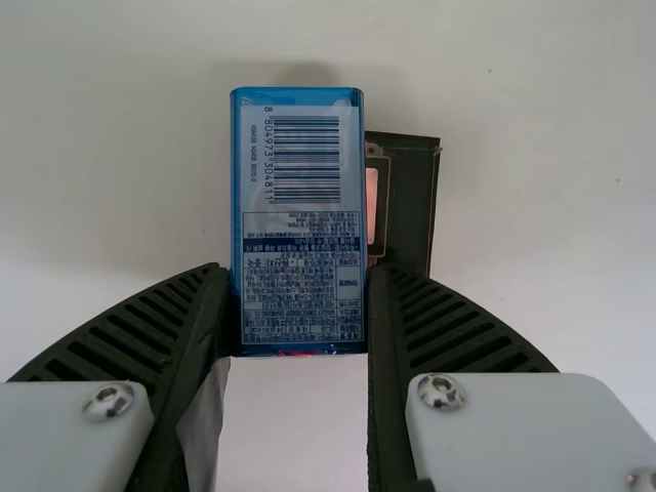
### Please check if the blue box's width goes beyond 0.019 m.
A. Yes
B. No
A

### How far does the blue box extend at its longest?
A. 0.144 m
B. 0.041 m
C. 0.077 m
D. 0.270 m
C

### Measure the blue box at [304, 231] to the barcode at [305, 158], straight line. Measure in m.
0.021 m

